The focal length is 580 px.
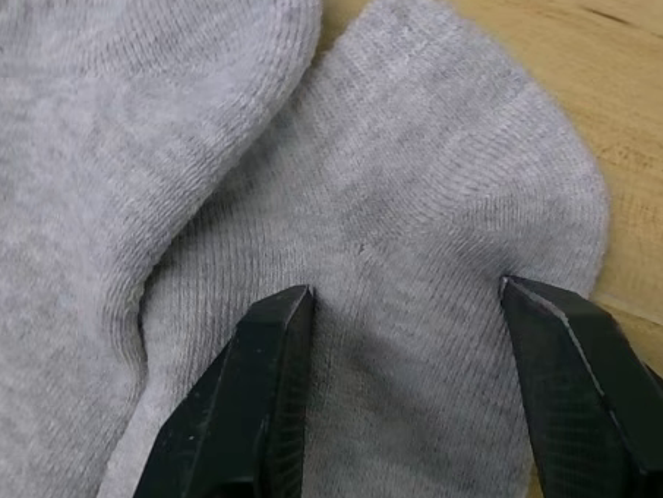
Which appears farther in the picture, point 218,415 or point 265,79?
point 265,79

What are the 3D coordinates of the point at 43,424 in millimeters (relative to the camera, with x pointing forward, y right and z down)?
(102, -50, 30)

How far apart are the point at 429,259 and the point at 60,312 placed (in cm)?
6.7

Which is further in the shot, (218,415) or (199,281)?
(199,281)

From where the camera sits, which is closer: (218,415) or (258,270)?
(218,415)

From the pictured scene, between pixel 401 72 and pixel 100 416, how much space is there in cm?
8.0

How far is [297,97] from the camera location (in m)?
0.10

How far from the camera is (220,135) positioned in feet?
0.32

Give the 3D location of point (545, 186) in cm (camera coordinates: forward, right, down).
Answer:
(9.8, 3.7, -1.1)

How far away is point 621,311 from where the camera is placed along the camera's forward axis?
0.11 meters

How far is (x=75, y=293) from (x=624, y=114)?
113mm

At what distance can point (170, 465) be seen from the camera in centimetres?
6.3

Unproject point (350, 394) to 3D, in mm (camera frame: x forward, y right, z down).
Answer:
(100, 3, 25)

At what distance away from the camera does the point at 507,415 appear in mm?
94

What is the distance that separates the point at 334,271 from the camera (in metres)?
0.10

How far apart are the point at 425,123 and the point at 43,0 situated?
7.8cm

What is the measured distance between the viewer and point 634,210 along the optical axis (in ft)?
0.37

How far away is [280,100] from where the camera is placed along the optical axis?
0.331 feet

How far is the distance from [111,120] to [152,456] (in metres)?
0.07

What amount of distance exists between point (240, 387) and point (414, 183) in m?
0.05

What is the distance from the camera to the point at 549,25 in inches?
4.77
